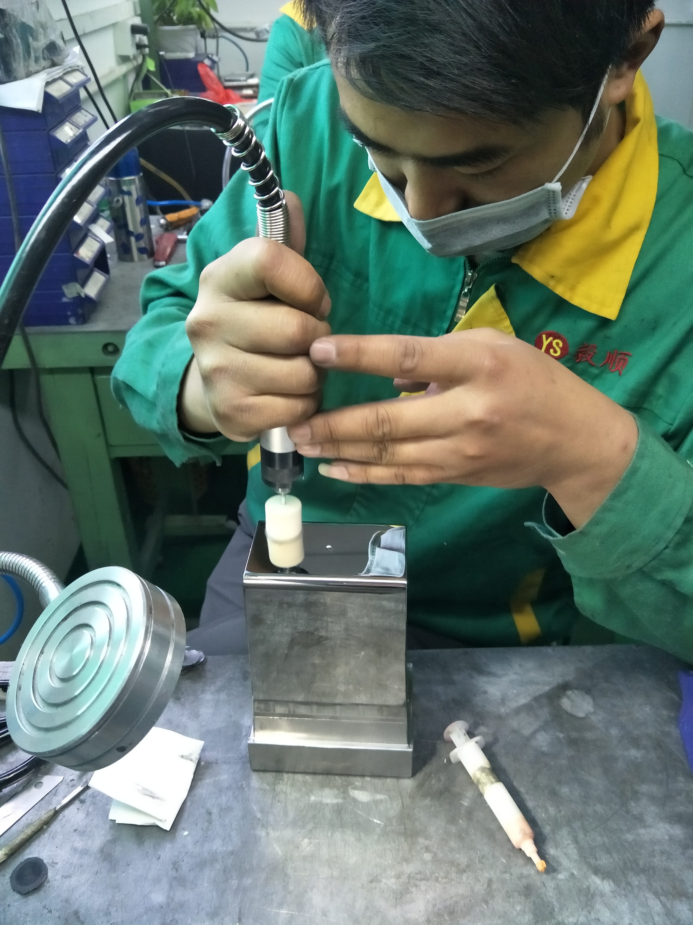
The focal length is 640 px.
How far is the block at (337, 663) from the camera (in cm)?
41.4
